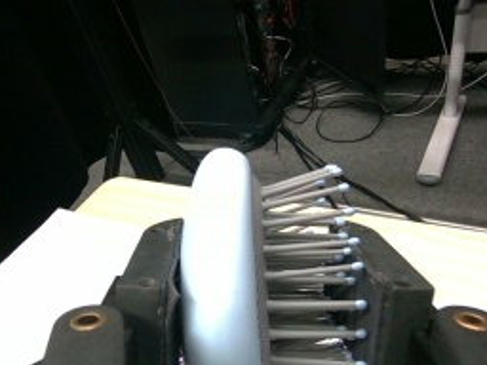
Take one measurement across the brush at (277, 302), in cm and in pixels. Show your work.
Real size ≈ 3.5 cm
Endpoints: (183, 302), (364, 302)
Apparent size = 364 - 183 = 181 px
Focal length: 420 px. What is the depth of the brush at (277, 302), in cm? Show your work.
Distance = focal length × real size / apparent size = 420 × 3.5 / 181 = 8.1 cm
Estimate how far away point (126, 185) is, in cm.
57.0
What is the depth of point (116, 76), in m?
1.330
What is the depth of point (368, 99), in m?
1.729
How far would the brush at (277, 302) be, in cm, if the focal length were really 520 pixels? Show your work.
Distance = focal length × real size / apparent size = 520 × 3.5 / 181 = 10.1 cm
